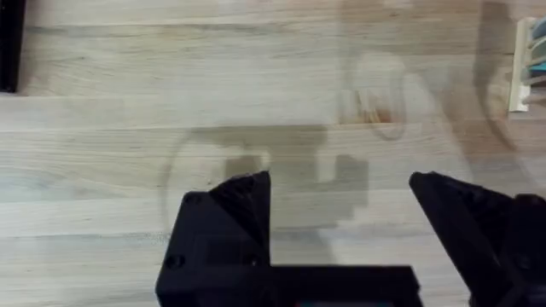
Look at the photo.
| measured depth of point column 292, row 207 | 42.0 centimetres |
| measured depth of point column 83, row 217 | 41.0 centimetres |
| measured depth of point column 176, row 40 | 41.3 centimetres |
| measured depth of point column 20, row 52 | 40.5 centimetres |
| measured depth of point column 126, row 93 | 41.1 centimetres |
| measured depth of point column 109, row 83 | 41.0 centimetres |
